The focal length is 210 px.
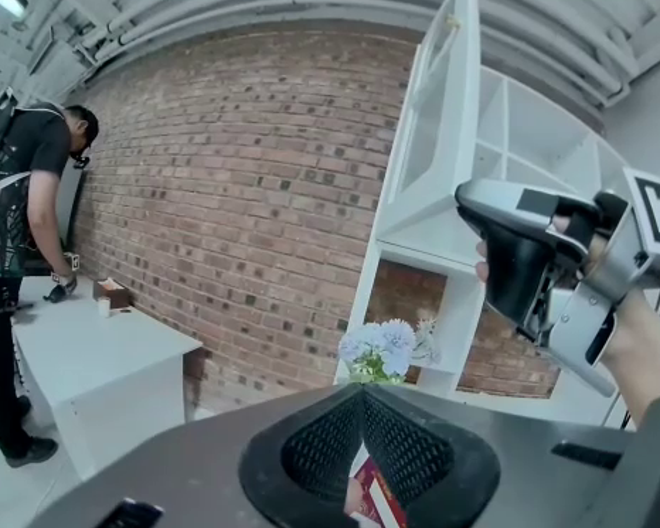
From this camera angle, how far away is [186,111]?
0.92 meters

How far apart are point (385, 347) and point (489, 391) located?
2.598 ft

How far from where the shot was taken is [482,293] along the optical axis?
418 millimetres

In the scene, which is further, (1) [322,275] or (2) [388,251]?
(1) [322,275]

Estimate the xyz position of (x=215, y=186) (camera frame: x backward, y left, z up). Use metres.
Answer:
(-0.865, 0.494, 0.339)

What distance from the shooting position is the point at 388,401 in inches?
3.20

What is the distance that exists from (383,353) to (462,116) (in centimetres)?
31.2

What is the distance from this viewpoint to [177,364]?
0.69 m

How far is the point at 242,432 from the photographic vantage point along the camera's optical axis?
0.06 m

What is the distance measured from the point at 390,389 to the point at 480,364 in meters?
0.88

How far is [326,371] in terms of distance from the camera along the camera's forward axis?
0.76 m

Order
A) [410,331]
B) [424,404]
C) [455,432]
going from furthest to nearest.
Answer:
[410,331] > [424,404] > [455,432]

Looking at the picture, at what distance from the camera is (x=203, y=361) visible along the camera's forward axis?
0.84m

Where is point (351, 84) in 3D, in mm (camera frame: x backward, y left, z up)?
(-801, -76, 800)

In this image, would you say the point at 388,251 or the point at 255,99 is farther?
the point at 255,99

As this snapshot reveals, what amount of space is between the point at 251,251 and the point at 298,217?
226mm

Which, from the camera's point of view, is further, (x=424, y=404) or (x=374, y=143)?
(x=374, y=143)

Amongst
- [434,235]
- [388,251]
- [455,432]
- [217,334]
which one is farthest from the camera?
[217,334]

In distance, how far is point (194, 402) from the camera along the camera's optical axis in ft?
2.78

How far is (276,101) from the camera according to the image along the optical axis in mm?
845

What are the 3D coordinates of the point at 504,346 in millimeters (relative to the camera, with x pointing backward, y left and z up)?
(-660, -706, -327)

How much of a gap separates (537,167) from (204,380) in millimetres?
1458

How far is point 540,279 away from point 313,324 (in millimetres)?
721
